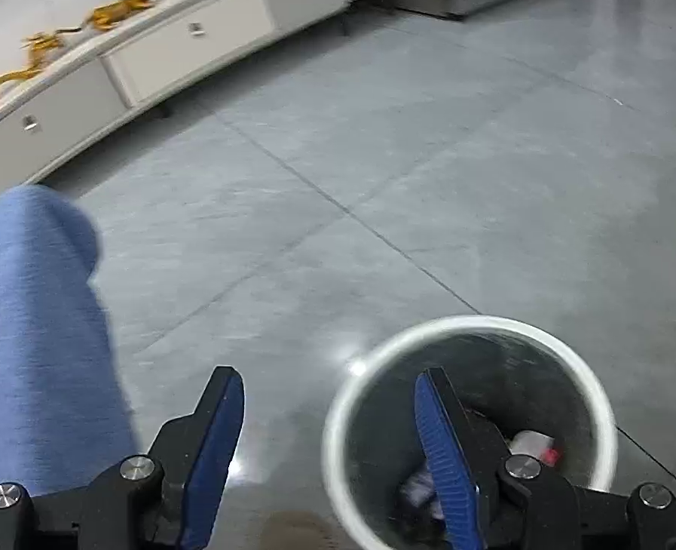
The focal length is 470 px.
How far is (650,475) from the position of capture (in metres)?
0.486

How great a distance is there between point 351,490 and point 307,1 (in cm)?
166.1

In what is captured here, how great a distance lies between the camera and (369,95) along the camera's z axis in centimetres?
131.5

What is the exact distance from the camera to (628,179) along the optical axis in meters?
0.849

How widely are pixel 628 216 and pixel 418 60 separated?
917 mm

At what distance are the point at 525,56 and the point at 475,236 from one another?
850mm

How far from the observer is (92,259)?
50.5cm

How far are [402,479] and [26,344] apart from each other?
0.409 m

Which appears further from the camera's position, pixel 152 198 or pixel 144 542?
pixel 152 198

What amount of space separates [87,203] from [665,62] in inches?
77.52

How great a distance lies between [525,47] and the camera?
4.432 feet

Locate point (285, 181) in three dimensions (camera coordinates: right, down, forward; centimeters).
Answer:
(-12.8, -22.8, 111.3)

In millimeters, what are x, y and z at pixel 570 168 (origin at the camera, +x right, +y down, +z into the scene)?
(513, -231, 914)

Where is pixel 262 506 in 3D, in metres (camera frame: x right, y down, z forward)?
(-0.107, 0.334, 0.605)

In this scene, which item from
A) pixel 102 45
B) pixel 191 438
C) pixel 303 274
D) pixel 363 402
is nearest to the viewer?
pixel 191 438

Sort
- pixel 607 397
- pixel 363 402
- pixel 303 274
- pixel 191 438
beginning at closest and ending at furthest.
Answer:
pixel 191 438 → pixel 363 402 → pixel 607 397 → pixel 303 274

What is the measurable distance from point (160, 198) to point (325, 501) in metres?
0.936

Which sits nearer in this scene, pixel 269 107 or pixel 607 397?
pixel 607 397

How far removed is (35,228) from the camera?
368 mm

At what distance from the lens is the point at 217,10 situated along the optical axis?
135.3 cm

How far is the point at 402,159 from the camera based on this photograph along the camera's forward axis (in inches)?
41.85

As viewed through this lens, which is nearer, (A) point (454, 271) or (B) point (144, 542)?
(B) point (144, 542)

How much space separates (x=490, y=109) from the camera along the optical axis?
3.693ft
